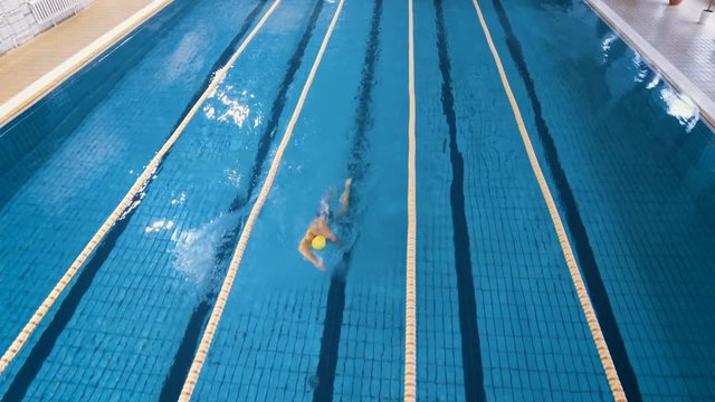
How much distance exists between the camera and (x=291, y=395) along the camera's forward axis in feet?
8.69

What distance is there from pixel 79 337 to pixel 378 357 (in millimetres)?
2036

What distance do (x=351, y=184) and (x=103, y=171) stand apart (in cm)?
244

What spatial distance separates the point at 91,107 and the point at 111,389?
11.9ft

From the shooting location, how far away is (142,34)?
6.54 m

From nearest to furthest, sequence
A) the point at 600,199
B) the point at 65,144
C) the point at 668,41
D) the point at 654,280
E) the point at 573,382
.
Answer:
the point at 573,382 → the point at 654,280 → the point at 600,199 → the point at 65,144 → the point at 668,41

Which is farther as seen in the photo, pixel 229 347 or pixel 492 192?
pixel 492 192

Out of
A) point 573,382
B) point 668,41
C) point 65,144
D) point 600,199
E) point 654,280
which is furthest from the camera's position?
point 668,41

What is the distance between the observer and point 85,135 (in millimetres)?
4707

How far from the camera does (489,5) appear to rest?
23.6 feet

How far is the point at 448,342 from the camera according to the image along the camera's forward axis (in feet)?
9.45

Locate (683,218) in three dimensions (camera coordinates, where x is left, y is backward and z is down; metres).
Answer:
(-2.68, -3.60, 0.14)

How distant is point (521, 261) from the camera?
333cm

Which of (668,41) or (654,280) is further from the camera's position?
(668,41)

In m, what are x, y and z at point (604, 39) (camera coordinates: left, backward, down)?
(-3.39, -6.00, -2.21)

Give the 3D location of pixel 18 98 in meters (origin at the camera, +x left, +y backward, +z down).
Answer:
(3.86, -4.99, -1.16)

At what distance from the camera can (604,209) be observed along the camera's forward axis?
3715 mm

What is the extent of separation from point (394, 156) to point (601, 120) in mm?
2275

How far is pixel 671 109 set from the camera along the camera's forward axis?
4.64 metres

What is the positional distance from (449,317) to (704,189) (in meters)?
2.68

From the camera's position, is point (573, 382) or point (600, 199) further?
point (600, 199)

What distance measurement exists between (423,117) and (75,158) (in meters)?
3.63

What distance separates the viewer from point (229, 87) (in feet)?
17.8
